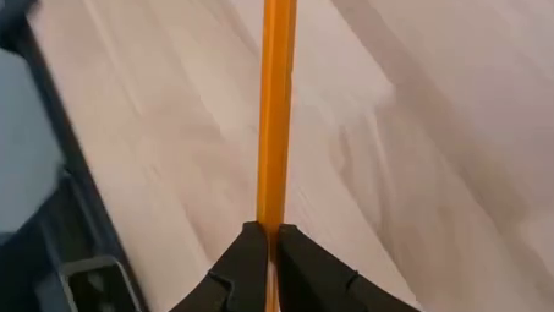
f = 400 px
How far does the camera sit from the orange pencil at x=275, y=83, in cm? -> 9.2 centimeters
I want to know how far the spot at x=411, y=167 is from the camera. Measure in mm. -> 193 millimeters
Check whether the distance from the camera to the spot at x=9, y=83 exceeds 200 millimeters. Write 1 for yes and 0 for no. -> 1
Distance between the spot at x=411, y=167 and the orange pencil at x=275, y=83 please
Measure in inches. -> 4.8 inches
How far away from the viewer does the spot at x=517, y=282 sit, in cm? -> 17.3 centimeters
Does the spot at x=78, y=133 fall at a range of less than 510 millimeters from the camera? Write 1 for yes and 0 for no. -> 1
